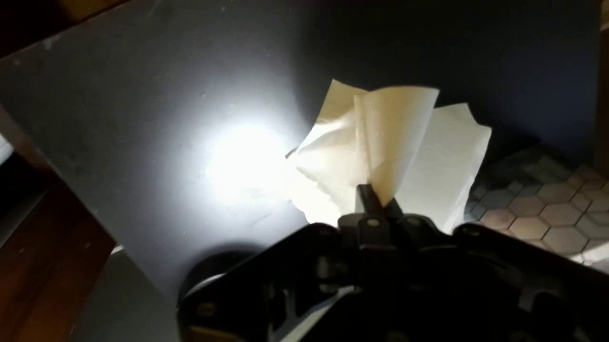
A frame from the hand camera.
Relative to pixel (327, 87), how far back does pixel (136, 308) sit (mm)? 418 millimeters
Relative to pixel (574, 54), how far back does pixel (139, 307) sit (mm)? 408 millimeters
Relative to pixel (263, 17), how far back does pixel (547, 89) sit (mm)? 55 millimeters
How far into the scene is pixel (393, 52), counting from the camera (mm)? 286 millimeters
